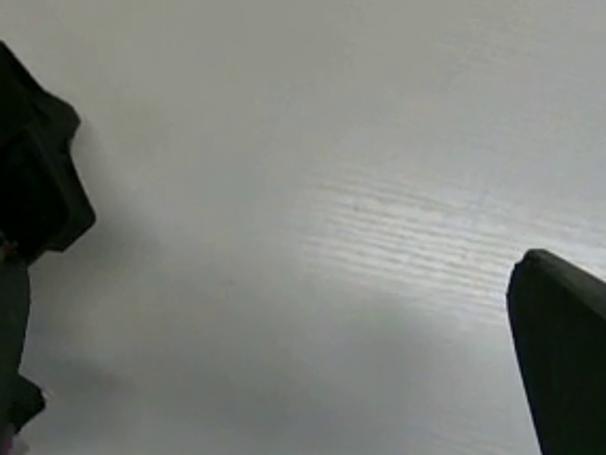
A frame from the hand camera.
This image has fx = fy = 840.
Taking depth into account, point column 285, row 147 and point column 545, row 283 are thirty-two centimetres apart.
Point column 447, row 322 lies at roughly forty-three centimetres from the camera.
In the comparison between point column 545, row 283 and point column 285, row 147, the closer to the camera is point column 545, row 283.
